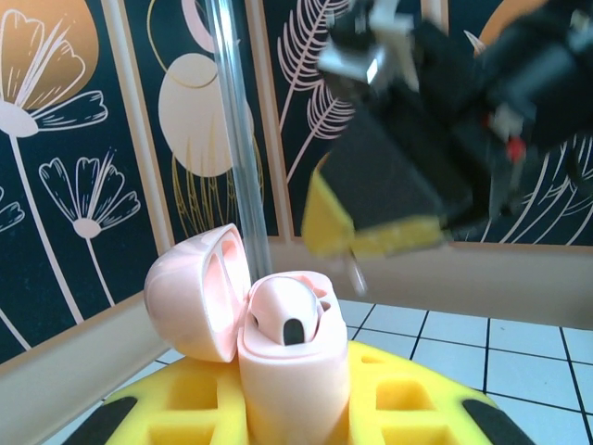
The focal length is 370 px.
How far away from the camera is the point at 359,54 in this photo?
0.191 meters

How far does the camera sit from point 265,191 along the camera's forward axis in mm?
873

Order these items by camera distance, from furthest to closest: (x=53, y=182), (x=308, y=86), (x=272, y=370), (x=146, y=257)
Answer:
(x=308, y=86) → (x=146, y=257) → (x=53, y=182) → (x=272, y=370)

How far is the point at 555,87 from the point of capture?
13.7 cm

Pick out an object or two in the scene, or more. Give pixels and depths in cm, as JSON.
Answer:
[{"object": "patterned wall", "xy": [56, 185], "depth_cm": 51.5}]

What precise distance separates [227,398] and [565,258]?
0.721m

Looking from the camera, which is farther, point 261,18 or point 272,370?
point 261,18

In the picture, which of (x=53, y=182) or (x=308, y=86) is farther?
(x=308, y=86)

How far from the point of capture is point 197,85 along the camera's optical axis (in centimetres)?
75.2

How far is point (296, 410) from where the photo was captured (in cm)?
6.2

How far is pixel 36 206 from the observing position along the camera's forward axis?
19.44 inches

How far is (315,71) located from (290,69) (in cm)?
5.7

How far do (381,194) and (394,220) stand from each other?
0.040 feet

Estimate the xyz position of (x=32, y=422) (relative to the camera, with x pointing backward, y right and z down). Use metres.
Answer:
(-0.490, -0.353, 0.267)

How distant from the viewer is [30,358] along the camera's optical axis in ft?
1.603

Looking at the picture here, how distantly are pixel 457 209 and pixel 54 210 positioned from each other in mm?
548

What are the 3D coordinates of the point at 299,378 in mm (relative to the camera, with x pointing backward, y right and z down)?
(-61, 1, 26)

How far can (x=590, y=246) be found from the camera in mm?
590
